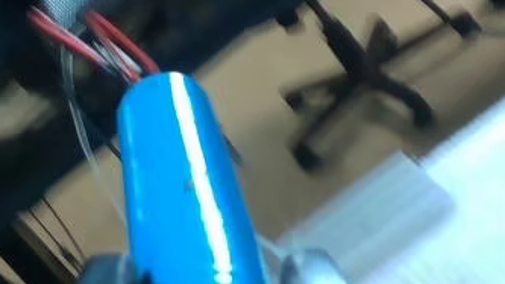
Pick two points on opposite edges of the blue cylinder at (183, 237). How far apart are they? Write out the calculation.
Actual span ≈ 1.5 cm
Endpoints: (131, 244), (253, 230)
Span in the image = sqrt((253 - 131)^2 + (244 - 230)^2) = 123 px
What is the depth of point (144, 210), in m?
0.12
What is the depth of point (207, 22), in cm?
111.0
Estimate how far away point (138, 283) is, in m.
0.10
